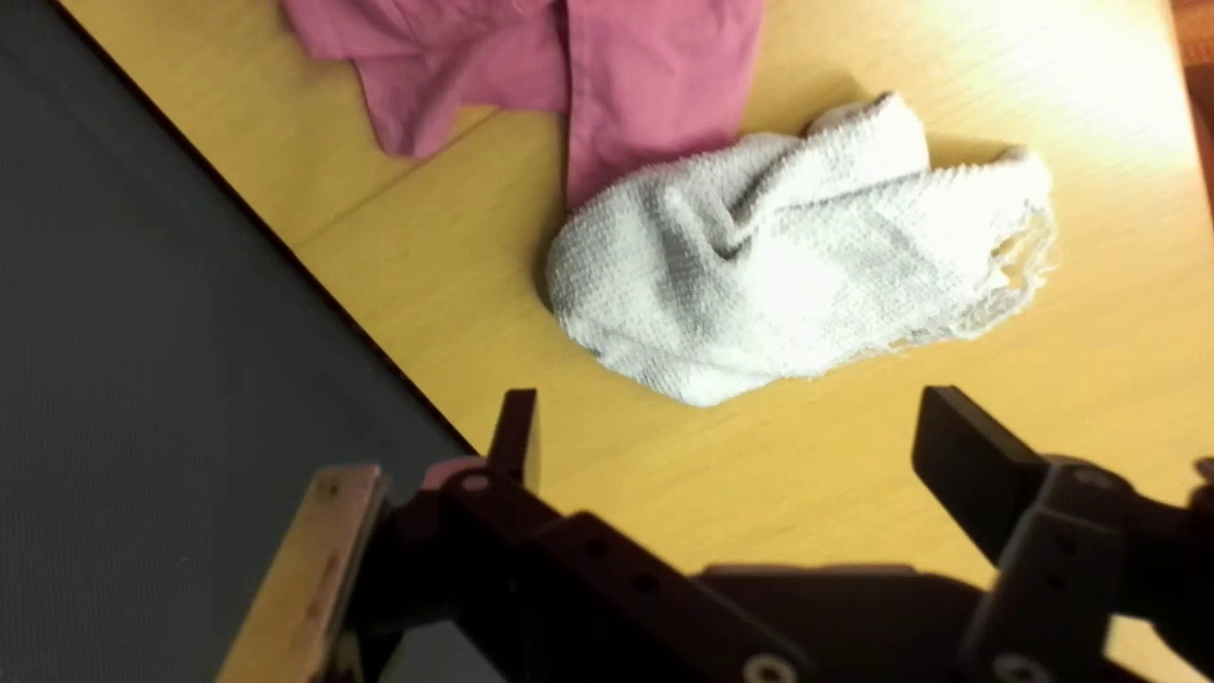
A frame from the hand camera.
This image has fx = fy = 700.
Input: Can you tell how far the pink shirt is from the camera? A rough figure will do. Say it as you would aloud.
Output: Fourteen inches.
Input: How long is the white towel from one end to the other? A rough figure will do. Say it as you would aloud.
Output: Eleven inches.
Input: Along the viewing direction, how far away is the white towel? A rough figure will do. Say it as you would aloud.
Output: Fifteen inches.
